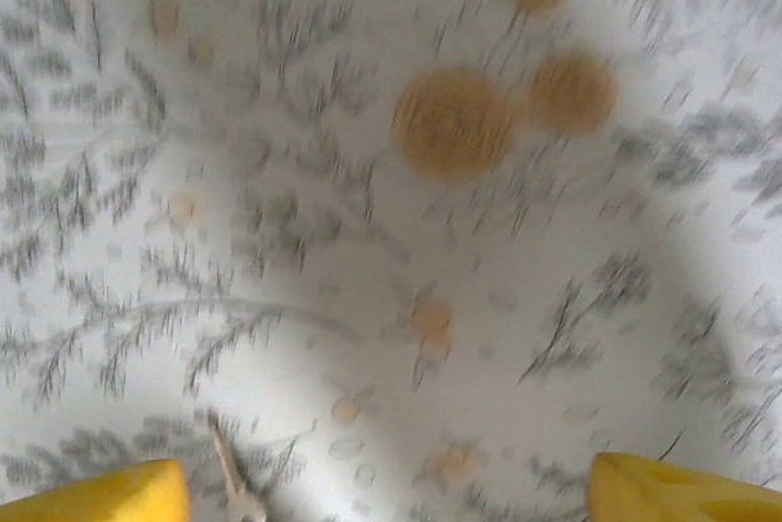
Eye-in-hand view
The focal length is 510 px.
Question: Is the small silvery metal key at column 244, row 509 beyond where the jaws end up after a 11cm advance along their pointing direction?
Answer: No.

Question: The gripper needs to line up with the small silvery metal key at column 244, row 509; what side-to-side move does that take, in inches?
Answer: Left 1.9in.

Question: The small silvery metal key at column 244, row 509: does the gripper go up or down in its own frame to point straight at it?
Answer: Down.

